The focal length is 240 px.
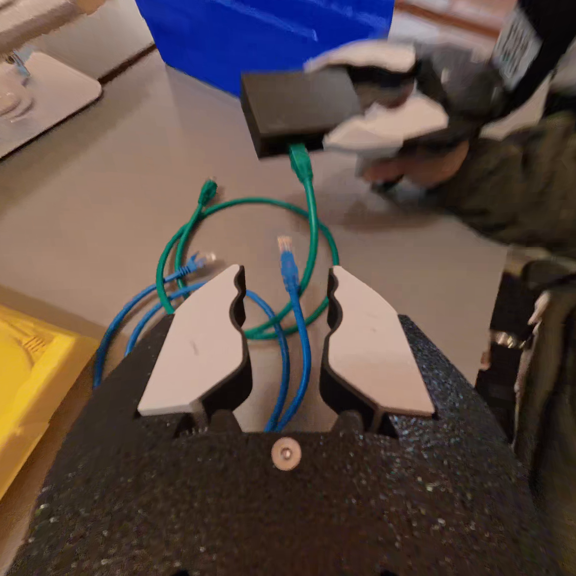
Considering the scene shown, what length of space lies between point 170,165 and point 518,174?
0.371 m

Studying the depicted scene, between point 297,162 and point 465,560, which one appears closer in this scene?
point 465,560

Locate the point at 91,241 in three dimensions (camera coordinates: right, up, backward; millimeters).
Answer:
(-210, 50, -258)

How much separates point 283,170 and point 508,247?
276 mm

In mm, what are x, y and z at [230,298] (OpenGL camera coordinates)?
(-24, -4, -99)

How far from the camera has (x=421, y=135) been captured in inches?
6.83

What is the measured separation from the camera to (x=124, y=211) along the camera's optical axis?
0.898 ft

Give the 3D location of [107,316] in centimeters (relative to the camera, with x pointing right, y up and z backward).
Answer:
(-17.1, -2.7, -22.9)

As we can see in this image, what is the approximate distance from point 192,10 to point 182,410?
42.6 cm

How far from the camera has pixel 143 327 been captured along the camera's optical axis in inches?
8.84

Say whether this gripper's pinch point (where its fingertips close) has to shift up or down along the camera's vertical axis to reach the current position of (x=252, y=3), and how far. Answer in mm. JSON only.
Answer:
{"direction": "up", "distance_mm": 473}

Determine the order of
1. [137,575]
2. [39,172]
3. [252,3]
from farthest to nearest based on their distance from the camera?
[252,3]
[39,172]
[137,575]

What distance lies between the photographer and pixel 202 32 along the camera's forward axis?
0.299 meters

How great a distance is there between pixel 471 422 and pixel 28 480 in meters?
0.291

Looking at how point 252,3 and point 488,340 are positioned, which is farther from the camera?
point 252,3

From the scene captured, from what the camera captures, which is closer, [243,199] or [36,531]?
[36,531]

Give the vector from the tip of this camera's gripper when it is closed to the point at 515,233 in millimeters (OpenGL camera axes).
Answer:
(238, 46, -109)

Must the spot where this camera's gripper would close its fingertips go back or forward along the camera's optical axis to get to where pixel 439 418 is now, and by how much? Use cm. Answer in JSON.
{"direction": "back", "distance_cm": 8.4}

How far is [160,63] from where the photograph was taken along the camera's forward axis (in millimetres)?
379

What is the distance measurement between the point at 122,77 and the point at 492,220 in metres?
0.534

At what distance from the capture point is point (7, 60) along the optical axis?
12.87 inches

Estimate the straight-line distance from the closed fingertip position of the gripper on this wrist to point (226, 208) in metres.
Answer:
0.174

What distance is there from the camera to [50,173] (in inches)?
11.41

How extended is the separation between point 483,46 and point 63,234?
0.717 meters

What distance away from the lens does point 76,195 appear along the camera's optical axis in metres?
0.279

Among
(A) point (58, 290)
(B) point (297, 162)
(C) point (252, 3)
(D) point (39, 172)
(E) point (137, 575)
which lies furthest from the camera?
(C) point (252, 3)

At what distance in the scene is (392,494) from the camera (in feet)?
0.143
